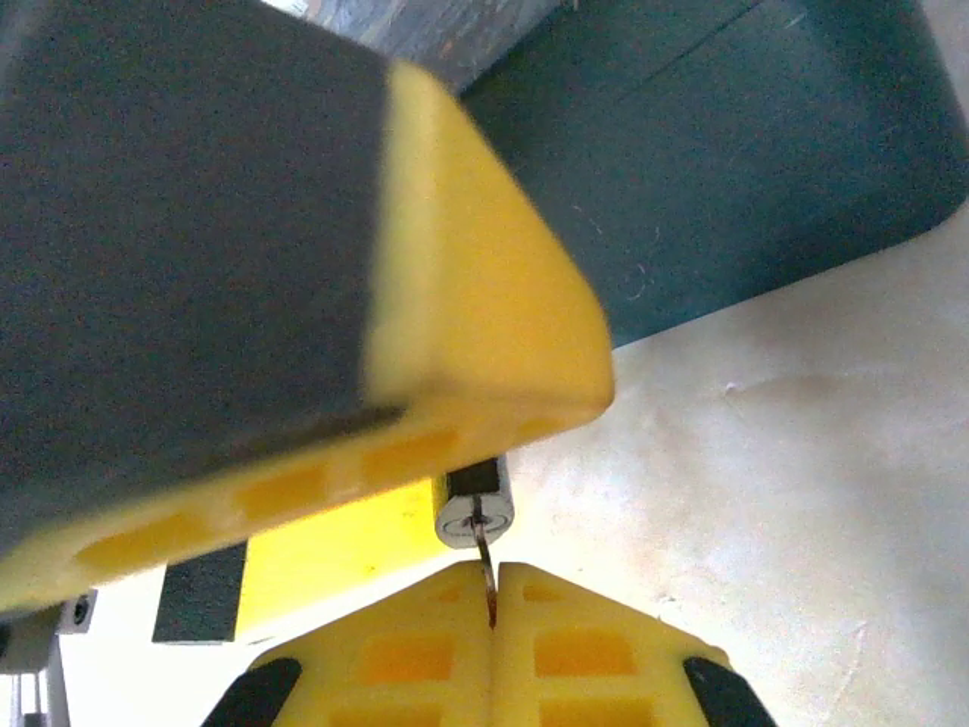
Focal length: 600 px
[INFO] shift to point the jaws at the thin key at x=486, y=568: 0.0 cm to the left, 0.8 cm up.
